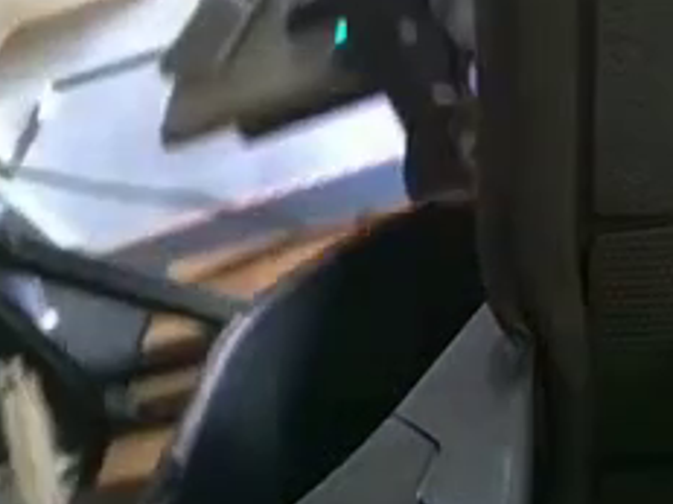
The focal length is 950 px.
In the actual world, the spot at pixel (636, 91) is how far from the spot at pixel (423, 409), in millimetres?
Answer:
34 mm
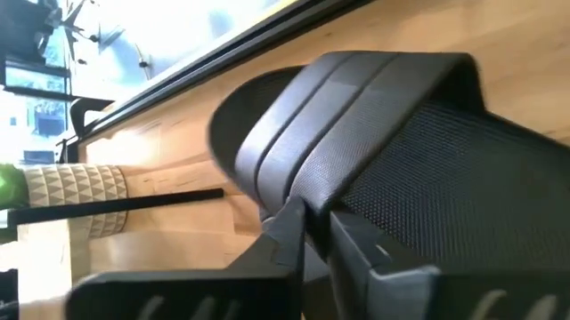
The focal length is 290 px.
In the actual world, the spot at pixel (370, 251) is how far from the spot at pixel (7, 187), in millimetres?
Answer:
512 mm
